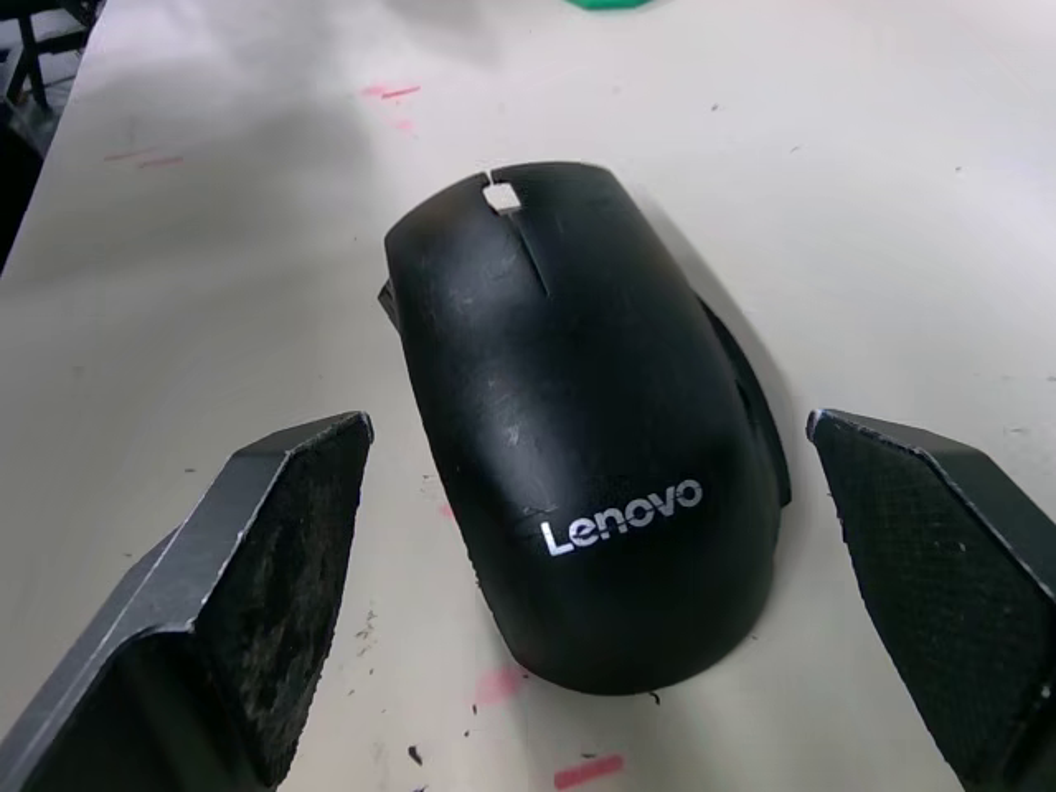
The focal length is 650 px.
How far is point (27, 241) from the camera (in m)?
0.230
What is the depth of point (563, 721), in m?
0.118
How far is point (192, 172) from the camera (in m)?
0.244
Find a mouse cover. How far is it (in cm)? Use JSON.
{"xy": [570, 436], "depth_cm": 11.5}
